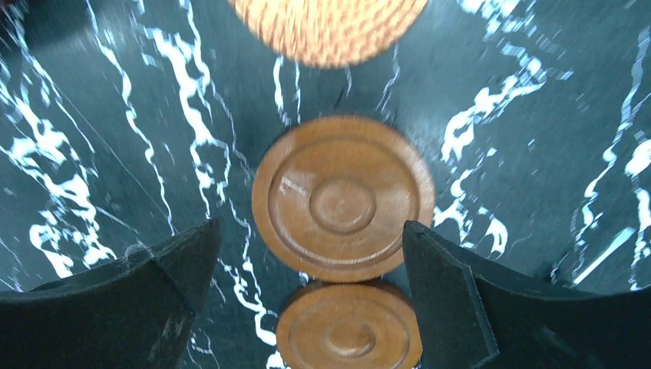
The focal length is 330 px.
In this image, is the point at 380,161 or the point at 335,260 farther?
the point at 335,260

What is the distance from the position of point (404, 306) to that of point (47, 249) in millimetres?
259

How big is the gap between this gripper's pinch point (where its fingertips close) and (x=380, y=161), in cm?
6.5

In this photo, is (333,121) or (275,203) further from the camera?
(275,203)

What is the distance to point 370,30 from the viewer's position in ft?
0.538

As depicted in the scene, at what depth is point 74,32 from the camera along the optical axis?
0.178 metres

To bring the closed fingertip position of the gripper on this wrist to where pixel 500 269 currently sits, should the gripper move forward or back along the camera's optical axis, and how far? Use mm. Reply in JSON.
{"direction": "back", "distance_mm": 59}

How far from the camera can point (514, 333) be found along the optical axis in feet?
0.207

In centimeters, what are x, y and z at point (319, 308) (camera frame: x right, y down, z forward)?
(-0.5, 8.6, 23.7)

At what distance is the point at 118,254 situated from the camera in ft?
0.778

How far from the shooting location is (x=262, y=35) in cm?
16.8

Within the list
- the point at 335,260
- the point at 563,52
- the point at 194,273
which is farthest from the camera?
the point at 335,260

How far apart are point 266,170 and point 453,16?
127 mm

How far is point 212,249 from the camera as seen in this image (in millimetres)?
139

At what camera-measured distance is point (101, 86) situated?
189mm

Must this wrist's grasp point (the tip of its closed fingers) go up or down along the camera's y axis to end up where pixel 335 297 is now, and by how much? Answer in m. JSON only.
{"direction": "down", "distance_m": 0.058}

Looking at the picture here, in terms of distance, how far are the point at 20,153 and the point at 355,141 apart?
0.212 metres

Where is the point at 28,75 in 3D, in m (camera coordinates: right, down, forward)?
(-0.170, -0.064, 0.188)

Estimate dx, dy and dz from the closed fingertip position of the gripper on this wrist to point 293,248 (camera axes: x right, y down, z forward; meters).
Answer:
(-0.013, 0.022, 0.067)

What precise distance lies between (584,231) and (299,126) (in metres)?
0.192

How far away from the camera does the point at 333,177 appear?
7.74 inches

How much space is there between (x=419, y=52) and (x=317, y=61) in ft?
0.176

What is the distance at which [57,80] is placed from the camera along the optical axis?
188 mm

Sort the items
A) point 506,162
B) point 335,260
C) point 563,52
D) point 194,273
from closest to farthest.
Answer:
point 194,273, point 563,52, point 506,162, point 335,260

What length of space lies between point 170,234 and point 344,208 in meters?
0.122

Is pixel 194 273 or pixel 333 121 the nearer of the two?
pixel 194 273

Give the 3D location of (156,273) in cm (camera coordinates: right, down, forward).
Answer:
(-4.8, 2.4, 9.3)
